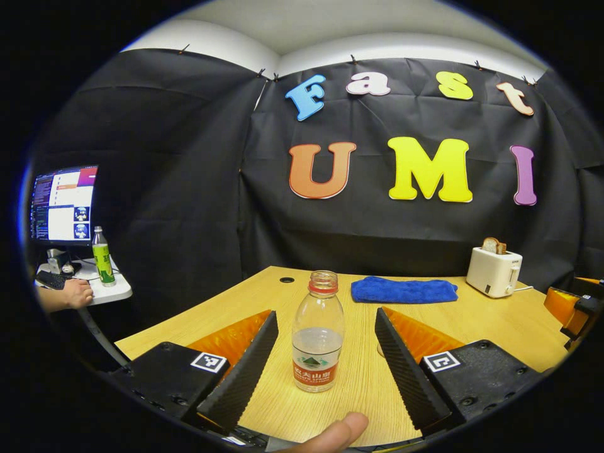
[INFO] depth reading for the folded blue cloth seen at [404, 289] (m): 0.51
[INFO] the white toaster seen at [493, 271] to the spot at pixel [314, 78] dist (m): 1.38
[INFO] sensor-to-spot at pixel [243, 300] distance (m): 0.49
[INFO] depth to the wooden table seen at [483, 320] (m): 0.28
